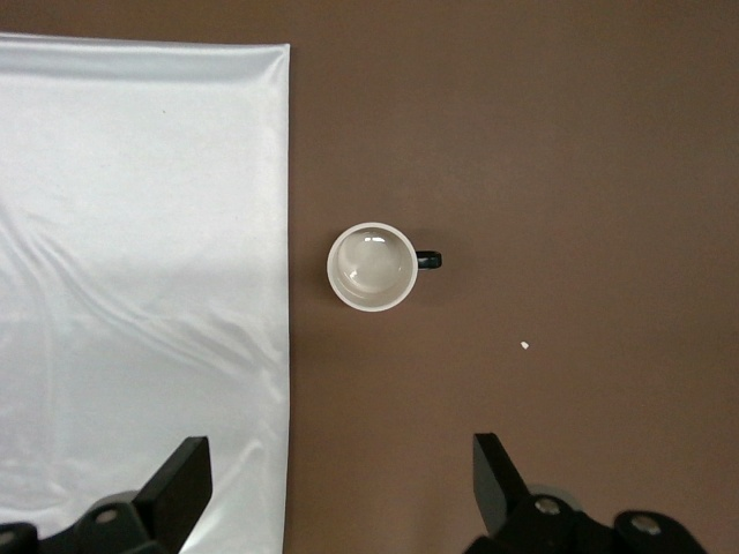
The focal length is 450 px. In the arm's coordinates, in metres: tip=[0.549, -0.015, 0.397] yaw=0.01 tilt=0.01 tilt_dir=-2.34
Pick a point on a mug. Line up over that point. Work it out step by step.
Mug: pixel (372, 266)
Spot straight below the gripper: (363, 287)
Offset right in the image ~ 0.010 m
Offset up in the image ~ 0.026 m
Image right, in the arm's axes = (cos(yaw), sin(yaw)) = (cos(0.01), sin(0.01)) = (1.000, 0.010)
Image up, in the arm's axes = (-sin(yaw), cos(yaw)) = (-0.010, 1.000)
Move = offset right * image right + offset up * image up = 0.010 * (1.000, 0.010) + 0.026 * (-0.010, 1.000) = (0.010, 0.026) m
New position = tip + move = (0.549, -0.015) + (0.010, 0.026) = (0.559, 0.011) m
Distance to move = sqrt(0.010**2 + 0.026**2) = 0.028 m
Already lined up (within 0.02 m)? 0.028 >= 0.02, so no
